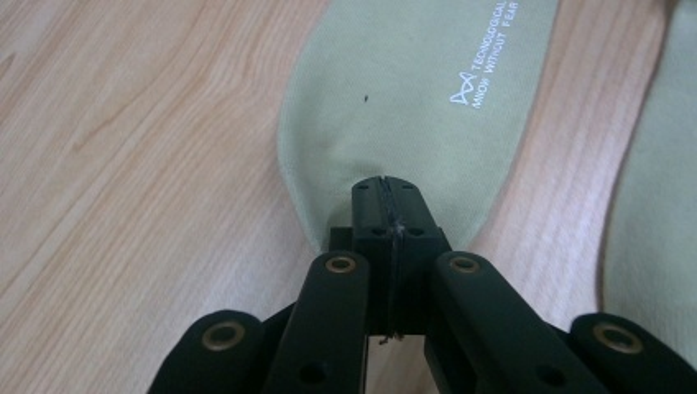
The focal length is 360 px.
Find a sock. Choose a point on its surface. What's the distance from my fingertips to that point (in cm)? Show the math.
Where the fingertips would meet: at (379, 221), depth ≈ 11.4 cm
Sock: at (413, 86), depth ≈ 10.9 cm
Ahead = object depth - fingertip depth = 10.9 - 11.4 = -0.5 cm
Right of the fingertips ≈ 1.0 cm
Down from the fingertips ≈ -4.2 cm
Total distance = √(ahead² + right² + down²) = √((-0.5)² + 1.0² + (-4.2)²) = 4.3 cm
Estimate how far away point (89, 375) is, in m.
0.111
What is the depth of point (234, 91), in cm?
13.5
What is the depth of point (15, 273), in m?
0.125
